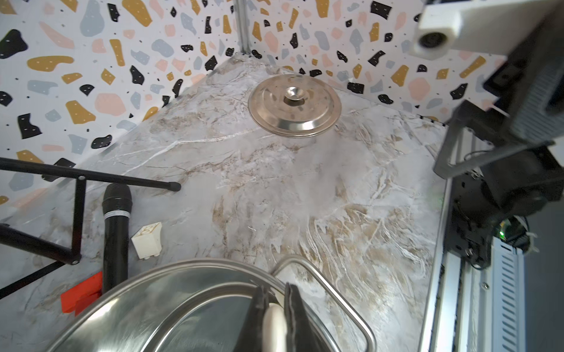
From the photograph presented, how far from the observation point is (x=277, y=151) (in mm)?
482

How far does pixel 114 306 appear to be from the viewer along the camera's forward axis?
0.541 ft

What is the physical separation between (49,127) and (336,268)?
617 mm

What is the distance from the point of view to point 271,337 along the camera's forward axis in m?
0.068

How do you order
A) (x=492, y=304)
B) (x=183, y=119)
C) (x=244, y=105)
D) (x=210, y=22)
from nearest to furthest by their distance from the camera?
(x=492, y=304)
(x=183, y=119)
(x=244, y=105)
(x=210, y=22)

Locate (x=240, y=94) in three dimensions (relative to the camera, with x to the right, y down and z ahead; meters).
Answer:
(-0.124, -0.226, 0.599)

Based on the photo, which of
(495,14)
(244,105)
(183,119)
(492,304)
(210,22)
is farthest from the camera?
(210,22)

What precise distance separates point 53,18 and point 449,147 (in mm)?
628

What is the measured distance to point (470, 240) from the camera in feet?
1.196

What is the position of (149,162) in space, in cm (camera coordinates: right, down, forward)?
(-30.4, -2.8, 45.1)

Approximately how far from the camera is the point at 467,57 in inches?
19.84

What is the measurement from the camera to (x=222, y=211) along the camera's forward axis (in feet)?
1.281

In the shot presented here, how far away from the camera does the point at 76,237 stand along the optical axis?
0.989ft

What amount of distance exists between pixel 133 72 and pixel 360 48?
0.613 meters

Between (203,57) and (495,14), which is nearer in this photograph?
(495,14)

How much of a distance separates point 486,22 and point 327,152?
1.098ft

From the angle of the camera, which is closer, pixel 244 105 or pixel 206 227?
pixel 206 227

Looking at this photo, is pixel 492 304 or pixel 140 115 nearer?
pixel 492 304

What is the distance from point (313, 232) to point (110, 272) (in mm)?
334

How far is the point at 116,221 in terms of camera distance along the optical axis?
0.338m

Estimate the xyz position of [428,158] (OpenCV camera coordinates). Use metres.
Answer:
(0.354, -0.040, 0.491)

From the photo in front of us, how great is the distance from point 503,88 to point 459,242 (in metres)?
0.284

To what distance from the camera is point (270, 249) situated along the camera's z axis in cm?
35.3
